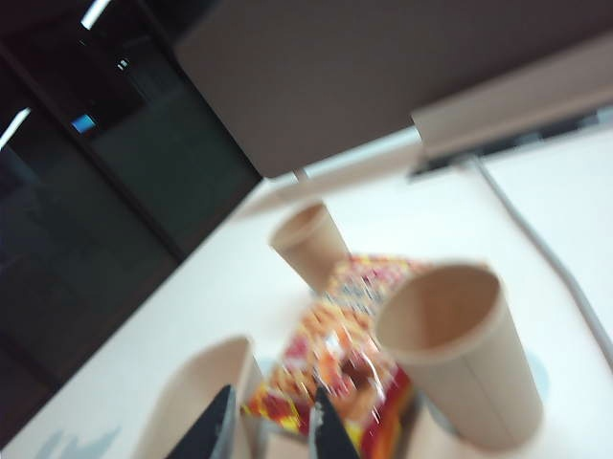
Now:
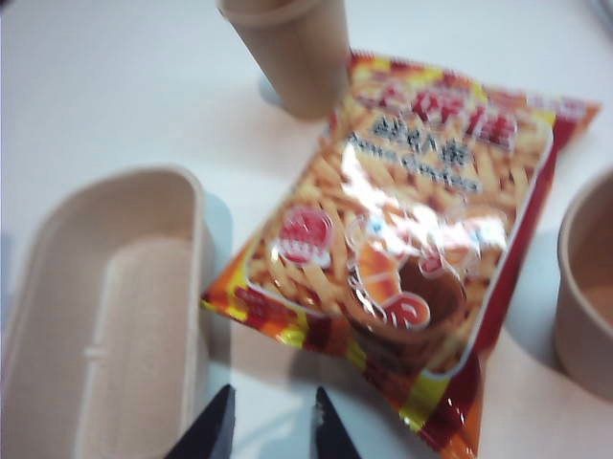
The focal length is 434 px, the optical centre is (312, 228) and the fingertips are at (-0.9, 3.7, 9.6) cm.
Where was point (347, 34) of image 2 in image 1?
[344, 245]
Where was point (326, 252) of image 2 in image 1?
[304, 361]
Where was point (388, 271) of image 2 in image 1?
[333, 365]
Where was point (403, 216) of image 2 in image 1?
[346, 334]
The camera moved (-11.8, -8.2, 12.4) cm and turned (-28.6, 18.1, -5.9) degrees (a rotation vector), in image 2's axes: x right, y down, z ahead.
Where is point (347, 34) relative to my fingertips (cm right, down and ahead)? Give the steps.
Same point in image 1: (344, 245)
Lens distortion: small
With the camera's turn undone = (344, 245) rotated by (28.6, -18.1, 5.9) degrees = (208, 4)
Shift in x = 208 - 347 = -139 px
Pixels from centre = 208 - 312 = -104 px
Depth = (focal length × move right - pixels from centre × move ahead) / shift = (434 × (-11.8) - (-104) × 12.4) / (-139) = (-5121.2 - (-1289.6)) / (-139) = -3831.6 / (-139) = 27.6 cm
Right of the camera = (x - centre x) × depth / focal length = (347 - 312) × 27.6 / 434 = 2.2 cm
Down from the camera = (y - centre y) × depth / focal length = (34 - 228) × 27.6 / 434 = -12.3 cm
Offset = (right, down, depth) - fingertips = (2.2, -12.3, 27.6) - (-0.9, 3.7, 9.6) = (3.1, -16.0, 18.0) cm
Between the fingers? no
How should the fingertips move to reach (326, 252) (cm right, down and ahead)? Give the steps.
Same point in image 1: (304, 361)
Lens distortion: small
With the camera's turn undone = (304, 361) rotated by (28.6, -18.1, 5.9) degrees = (158, 130)
Shift in x = 158 - 326 = -168 px
Pixels from centre = 158 - 312 = -154 px
Depth = (focal length × move right - pixels from centre × move ahead) / shift = (434 × (-11.8) - (-154) × 12.4) / (-168) = (-5121.2 - (-1909.6)) / (-168) = -3211.6 / (-168) = 19.1 cm
Right of the camera = (x - centre x) × depth / focal length = (326 - 312) × 19.1 / 434 = 0.6 cm
Down from the camera = (y - centre y) × depth / focal length = (252 - 228) × 19.1 / 434 = 1.1 cm
Offset = (right, down, depth) - fingertips = (0.6, 1.1, 19.1) - (-0.9, 3.7, 9.6) = (1.5, -2.6, 9.5) cm
Between the fingers? no
